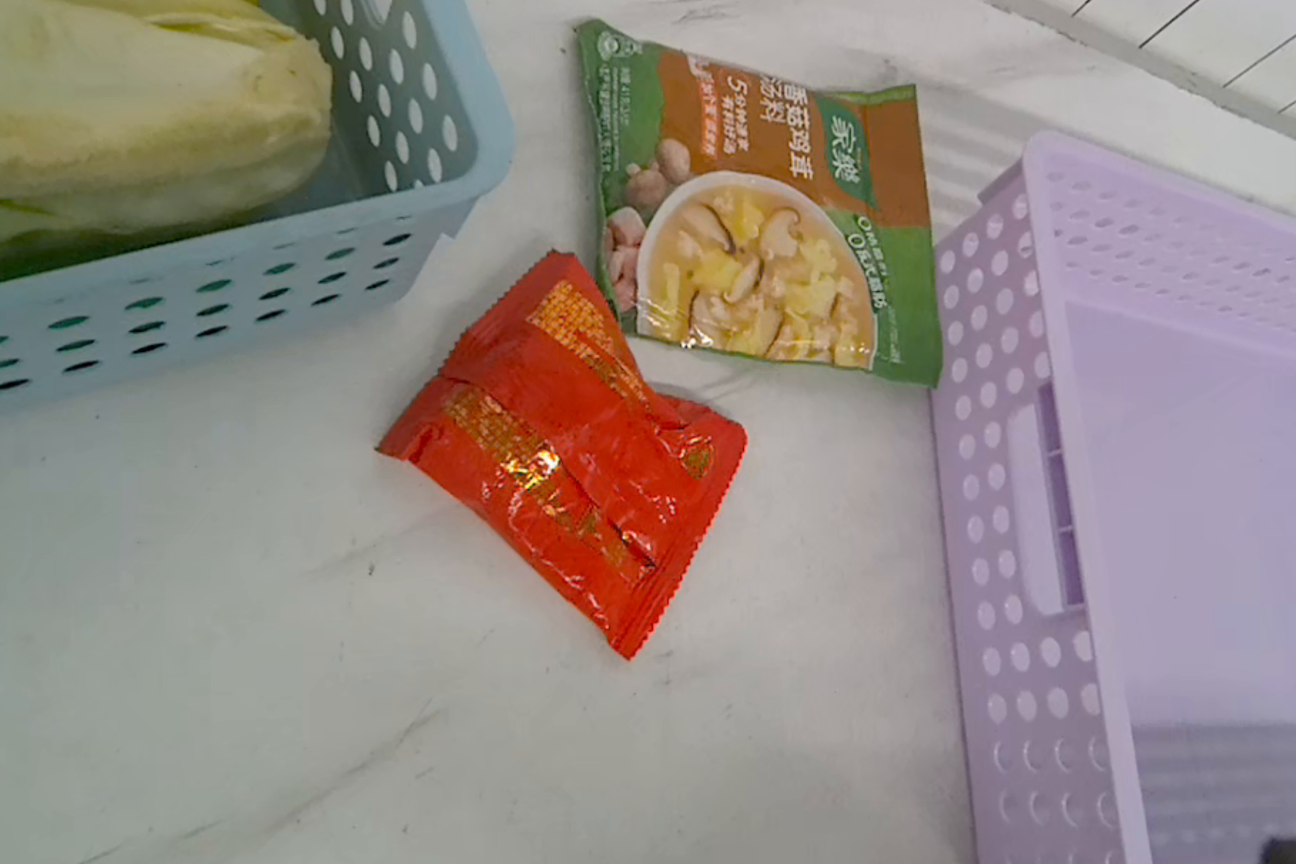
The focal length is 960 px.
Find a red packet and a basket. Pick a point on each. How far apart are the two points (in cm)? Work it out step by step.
Red packet: pixel (586, 462), depth ≈ 29.4 cm
Basket: pixel (1261, 546), depth ≈ 46.5 cm
Difference across the image ≈ 30.9 cm
Depth difference = 46.5 - 29.4 = 17.1 cm
Straight-line distance = sqrt(difference across the image^2 + depth difference^2) = sqrt(30.9^2 + 17.1^2) = 35.3 cm
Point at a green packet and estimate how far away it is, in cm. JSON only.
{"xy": [767, 218], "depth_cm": 36.7}
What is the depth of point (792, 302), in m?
0.36
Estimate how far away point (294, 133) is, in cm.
23.6
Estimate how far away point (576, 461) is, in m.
0.29
